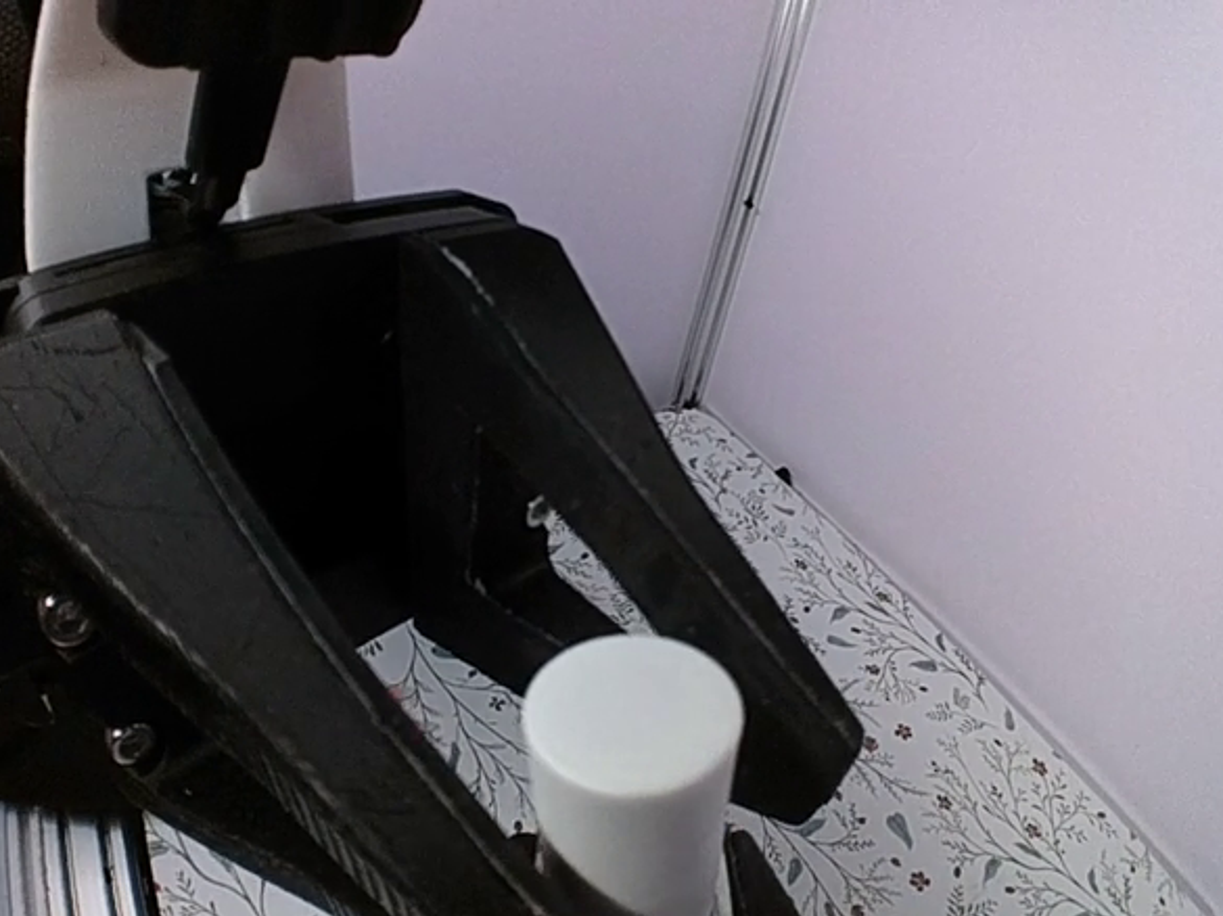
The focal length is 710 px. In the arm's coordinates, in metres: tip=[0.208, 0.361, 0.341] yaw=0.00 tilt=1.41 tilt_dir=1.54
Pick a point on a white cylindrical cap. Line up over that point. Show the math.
White cylindrical cap: pixel (630, 720)
Where the gripper would land: (630, 861)
Error right in the picture ≈ -0.012 m
Error up in the picture ≈ -0.019 m, after correcting for the viewing angle (in raw pixels, the point is above the landing spot)
Picture right, in the arm's axes = (cos(yaw), sin(yaw)) = (cos(0.00), sin(0.00)) = (1.000, 0.000)
Picture up, in the arm's axes = (-sin(yaw), cos(yaw)) = (0.000, 1.000)
Move = error right * picture right + error up * picture up = -0.012 * (1.000, 0.000) + (-0.019) * (0.000, 1.000) = (-0.012, -0.019) m
New position = tip + move = (0.208, 0.361) + (-0.012, -0.019) = (0.196, 0.342) m
Length of the move = sqrt((-0.012)^2 + (-0.019)^2) = 0.022 m
Lined up already (within 0.02 m)? 0.022 >= 0.02, so no
